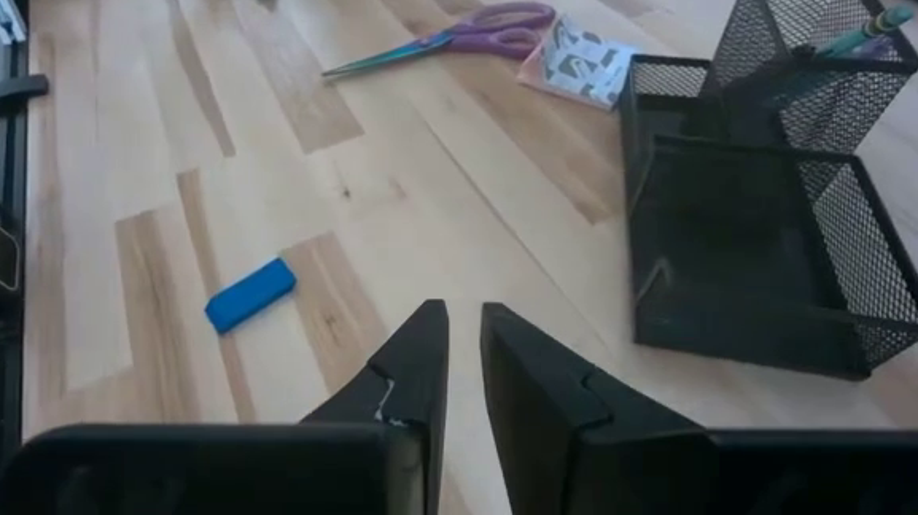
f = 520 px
Query: Would a 30 centimetres advance of the TCP along its approach vector fall short of the organizer @ x=775, y=278? Answer yes or no.
Result: No.
Query: Which way must you shift to be aligned with the blue block: left or right? Tell me briefly.
Result: The answer is left.
Query: How far apart sideways are the gripper tips and the organizer @ x=775, y=278, and in what direction? Tell me briefly.
Result: Something like 18.4 centimetres to the right.
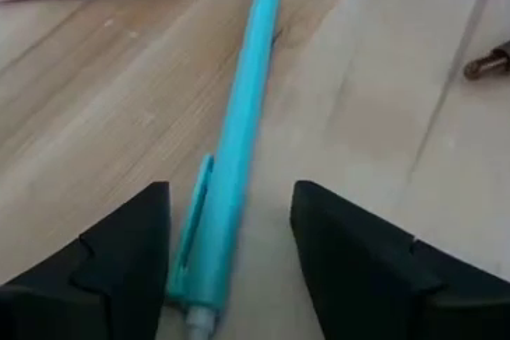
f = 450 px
Query: How far apart sideways are the gripper tips and the teal pen, and in what direction? Tell me briefly.
Result: Something like 0.9 centimetres to the left.
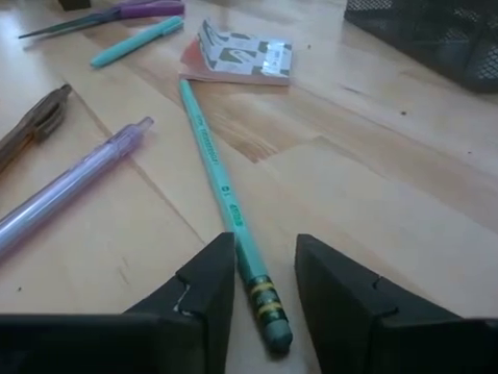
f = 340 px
Query: How far apart sideways are the gripper tips and the teal pen @ x=169, y=25, and in what direction? Tell me briefly.
Result: Something like 6.5 centimetres to the left.
